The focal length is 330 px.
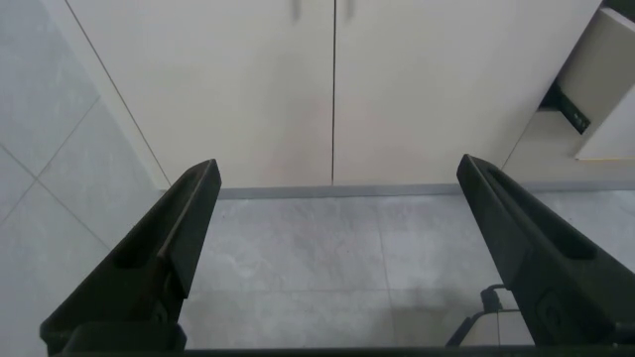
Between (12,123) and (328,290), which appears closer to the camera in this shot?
(12,123)

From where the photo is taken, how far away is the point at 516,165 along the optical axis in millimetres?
835

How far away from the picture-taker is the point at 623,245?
0.858 m

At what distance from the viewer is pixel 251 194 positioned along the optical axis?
1.003 m

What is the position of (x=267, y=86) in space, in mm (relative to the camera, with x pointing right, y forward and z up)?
(-99, 636, 190)

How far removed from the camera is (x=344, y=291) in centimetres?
80.2

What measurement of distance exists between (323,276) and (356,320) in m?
0.137

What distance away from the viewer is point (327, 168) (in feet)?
2.693

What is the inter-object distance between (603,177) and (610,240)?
0.175 m

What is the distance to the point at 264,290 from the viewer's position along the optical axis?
0.815 metres

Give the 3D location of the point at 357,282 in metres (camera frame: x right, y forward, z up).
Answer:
(0.102, 0.815, -0.251)

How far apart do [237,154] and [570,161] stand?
84.0cm

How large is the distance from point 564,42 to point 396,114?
31.8 cm

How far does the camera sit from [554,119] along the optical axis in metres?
0.710

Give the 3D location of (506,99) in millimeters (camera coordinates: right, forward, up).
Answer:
(395, 669, 174)

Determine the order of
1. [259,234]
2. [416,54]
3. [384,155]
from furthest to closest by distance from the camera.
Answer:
[259,234], [384,155], [416,54]

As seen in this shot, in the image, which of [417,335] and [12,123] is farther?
[417,335]

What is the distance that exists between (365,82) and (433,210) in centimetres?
48.9

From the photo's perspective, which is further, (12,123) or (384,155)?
(384,155)

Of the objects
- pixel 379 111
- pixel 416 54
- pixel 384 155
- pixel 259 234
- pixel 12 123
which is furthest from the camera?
pixel 259 234

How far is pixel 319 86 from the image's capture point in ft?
2.095

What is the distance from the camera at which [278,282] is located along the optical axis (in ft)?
2.715

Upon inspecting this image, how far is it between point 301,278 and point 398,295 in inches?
9.70
